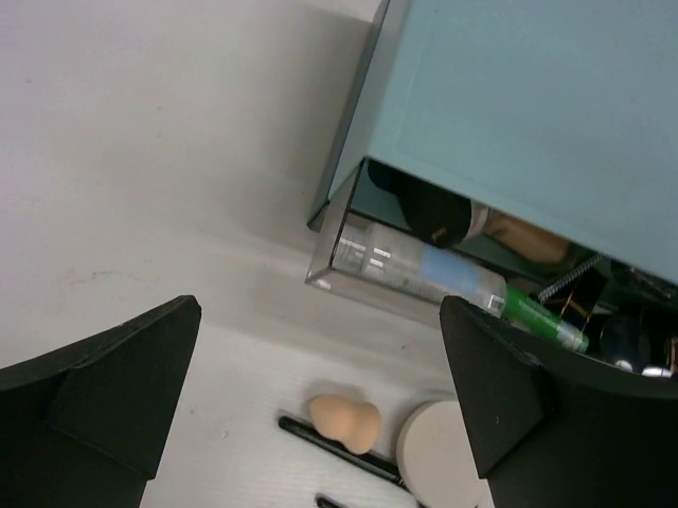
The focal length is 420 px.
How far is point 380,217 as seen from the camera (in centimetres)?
28.8

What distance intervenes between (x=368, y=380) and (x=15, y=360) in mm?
265

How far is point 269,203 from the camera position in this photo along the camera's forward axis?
358mm

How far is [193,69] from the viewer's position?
0.360 metres

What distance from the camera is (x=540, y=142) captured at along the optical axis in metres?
0.242

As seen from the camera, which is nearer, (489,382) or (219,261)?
(489,382)

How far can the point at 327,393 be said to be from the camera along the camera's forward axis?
34.5cm

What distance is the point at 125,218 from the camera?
32.6 centimetres

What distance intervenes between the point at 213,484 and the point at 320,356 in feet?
0.411

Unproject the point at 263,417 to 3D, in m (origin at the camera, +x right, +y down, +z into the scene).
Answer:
(-0.062, 0.125, 0.329)

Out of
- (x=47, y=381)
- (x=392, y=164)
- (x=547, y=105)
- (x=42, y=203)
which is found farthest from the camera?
(x=42, y=203)

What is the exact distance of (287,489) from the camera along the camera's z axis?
0.325m

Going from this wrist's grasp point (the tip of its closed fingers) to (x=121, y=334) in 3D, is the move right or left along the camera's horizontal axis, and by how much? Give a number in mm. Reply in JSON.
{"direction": "left", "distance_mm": 49}

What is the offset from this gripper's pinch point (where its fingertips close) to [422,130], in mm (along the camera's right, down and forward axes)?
(49, -85, 71)

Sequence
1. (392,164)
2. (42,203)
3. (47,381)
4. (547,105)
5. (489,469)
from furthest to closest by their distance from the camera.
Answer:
(42,203) > (547,105) > (392,164) > (489,469) > (47,381)

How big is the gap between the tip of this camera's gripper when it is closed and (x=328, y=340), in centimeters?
20.9

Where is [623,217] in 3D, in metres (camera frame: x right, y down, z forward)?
(0.171, -0.026, 0.249)

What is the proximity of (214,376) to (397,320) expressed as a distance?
0.530 ft

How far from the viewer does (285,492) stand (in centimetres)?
32.4

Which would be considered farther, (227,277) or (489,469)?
(227,277)

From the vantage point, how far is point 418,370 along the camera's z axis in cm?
36.8

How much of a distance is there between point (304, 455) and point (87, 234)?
0.244 meters

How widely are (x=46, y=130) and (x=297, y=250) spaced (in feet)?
0.716

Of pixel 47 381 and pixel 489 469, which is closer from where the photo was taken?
pixel 47 381

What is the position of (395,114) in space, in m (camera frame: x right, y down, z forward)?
(0.028, -0.076, 0.217)

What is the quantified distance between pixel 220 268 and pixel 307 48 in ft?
0.741

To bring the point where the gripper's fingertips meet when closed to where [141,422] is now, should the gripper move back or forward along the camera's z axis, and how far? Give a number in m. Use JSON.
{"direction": "back", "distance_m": 0.043}
